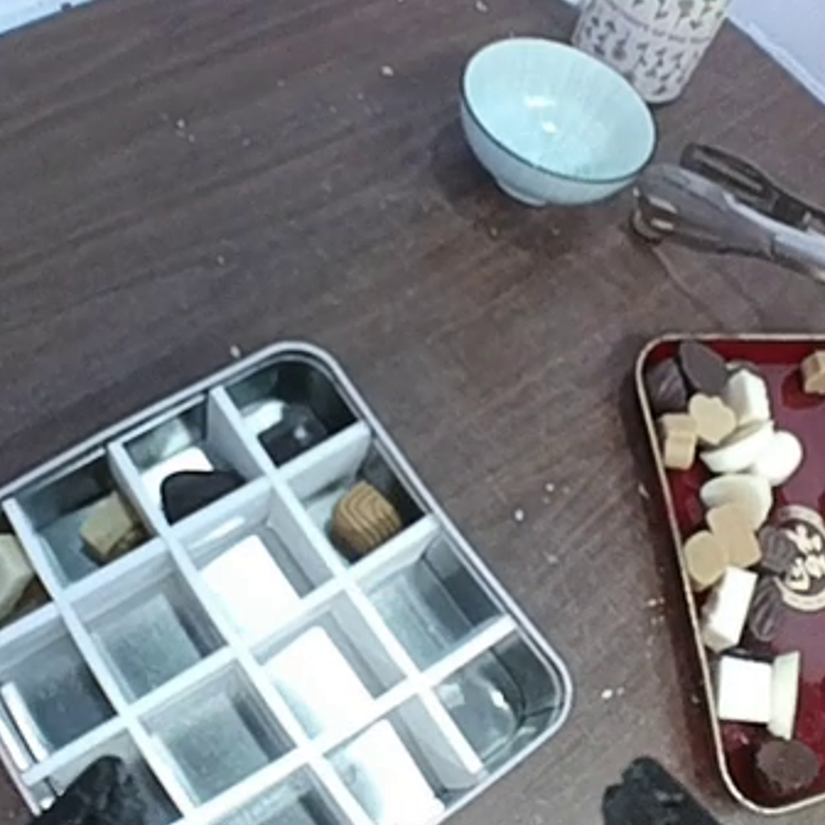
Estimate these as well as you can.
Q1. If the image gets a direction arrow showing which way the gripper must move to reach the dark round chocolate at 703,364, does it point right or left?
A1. right

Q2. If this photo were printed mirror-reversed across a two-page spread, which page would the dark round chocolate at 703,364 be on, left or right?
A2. left

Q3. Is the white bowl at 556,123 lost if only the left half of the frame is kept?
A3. yes

